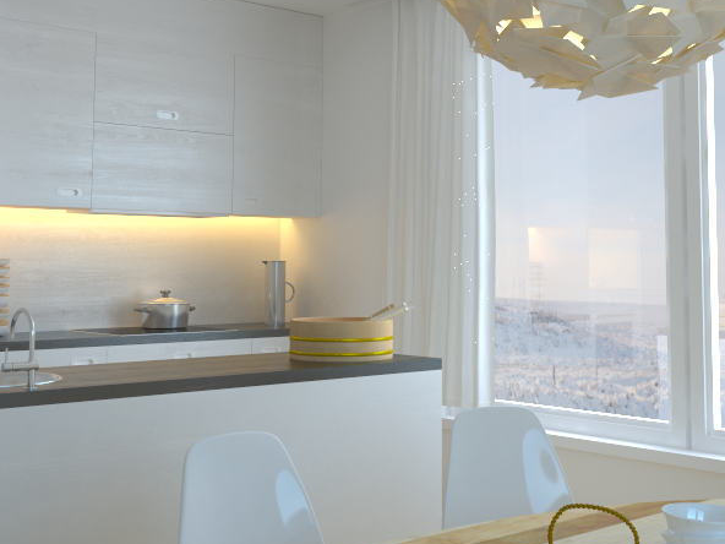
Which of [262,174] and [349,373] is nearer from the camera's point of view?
[349,373]

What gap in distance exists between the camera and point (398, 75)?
557 centimetres

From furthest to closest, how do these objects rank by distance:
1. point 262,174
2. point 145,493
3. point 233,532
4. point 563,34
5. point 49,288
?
point 262,174, point 49,288, point 145,493, point 233,532, point 563,34

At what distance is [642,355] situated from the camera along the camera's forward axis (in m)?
4.62

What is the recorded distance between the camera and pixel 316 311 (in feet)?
20.2

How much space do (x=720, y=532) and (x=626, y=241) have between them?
3.04 m

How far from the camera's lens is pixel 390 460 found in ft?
12.5

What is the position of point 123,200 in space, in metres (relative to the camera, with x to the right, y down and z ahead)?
(-1.17, -0.35, 5.33)

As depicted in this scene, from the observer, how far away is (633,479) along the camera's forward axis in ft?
15.0

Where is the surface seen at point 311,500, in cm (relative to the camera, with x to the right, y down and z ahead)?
(-16, 73, 358)

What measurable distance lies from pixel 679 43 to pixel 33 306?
4341 mm

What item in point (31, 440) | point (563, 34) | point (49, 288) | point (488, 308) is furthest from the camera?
point (49, 288)

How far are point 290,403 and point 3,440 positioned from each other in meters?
0.93

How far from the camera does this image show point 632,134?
15.2 ft

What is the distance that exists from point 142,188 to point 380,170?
1242 mm

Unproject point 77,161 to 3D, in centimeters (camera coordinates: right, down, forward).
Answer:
(-135, -53, 518)

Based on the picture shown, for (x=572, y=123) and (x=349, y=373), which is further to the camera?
(x=572, y=123)

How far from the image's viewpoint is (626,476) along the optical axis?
4.59 m

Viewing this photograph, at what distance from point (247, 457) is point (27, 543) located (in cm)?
78

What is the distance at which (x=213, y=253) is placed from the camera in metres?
6.14

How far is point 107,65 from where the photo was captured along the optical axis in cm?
526

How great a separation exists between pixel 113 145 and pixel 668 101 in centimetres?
263

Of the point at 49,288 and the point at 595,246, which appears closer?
the point at 595,246
